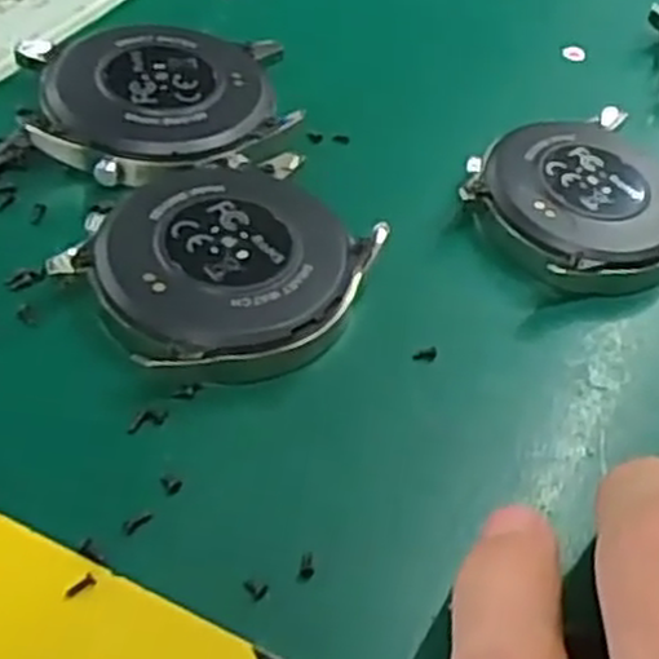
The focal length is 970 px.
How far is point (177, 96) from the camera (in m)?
0.195
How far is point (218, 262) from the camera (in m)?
0.165
